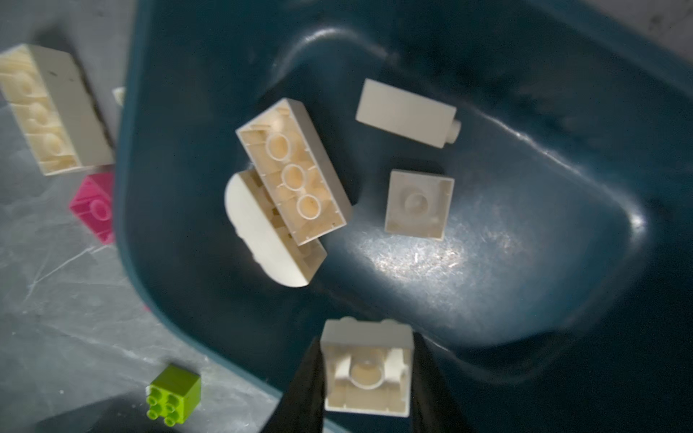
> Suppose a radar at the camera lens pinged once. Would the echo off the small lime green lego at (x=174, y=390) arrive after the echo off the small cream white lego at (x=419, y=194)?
yes
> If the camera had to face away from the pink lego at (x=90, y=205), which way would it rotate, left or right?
right
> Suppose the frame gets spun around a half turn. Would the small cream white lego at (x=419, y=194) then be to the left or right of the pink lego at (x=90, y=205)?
left
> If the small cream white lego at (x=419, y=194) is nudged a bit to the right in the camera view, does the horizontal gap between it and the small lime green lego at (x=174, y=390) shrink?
no
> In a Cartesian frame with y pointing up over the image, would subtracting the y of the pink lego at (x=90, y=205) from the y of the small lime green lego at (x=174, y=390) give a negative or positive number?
negative
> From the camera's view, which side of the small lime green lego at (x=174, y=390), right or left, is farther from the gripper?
left
